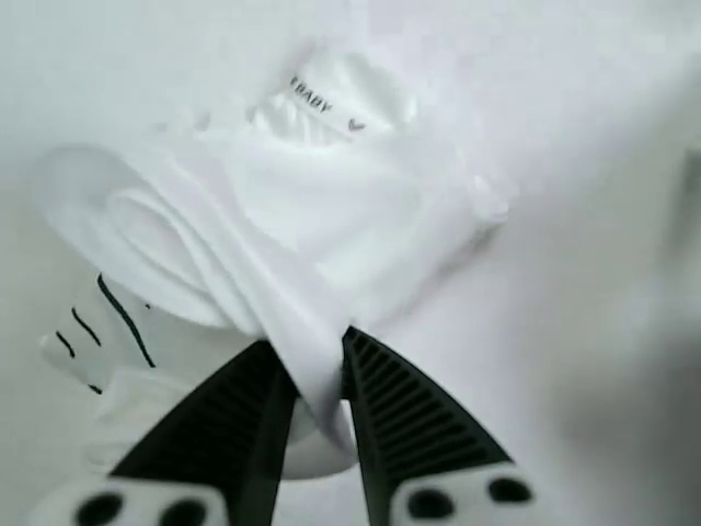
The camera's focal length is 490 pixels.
11cm: is the spot at (218, 106) farther than that from the camera? Reply YES or NO.
YES
What distance is there between the spot at (401, 349) and the spot at (82, 399)? I need it in cm. Answer in a sentence.
The distance from the spot at (401, 349) to the spot at (82, 399) is 15.3cm.
Is the spot at (168, 447) in excess of 4cm from the lens? Reply YES or NO.
YES
What depth does the camera see the spot at (416, 174) at? I need it in cm. Tell me briefly.
The depth of the spot at (416, 174) is 20.6cm.
At what distance from the camera does the spot at (82, 399) appear? I need it in cm. Tell me briefly.
From the lens, the spot at (82, 399) is about 23.6cm away.
If I'm looking through this camera, how far away is the spot at (608, 364)? I need it in cm. Tell me briefly.
The scene depth at the spot at (608, 364) is 22.0cm.
How far would I have to move to get from the spot at (168, 447) to the spot at (218, 106) in a straight line? I need it in cm. Answer in a sentence.
The spot at (218, 106) lies at a distance from the spot at (168, 447) of about 14.3cm.
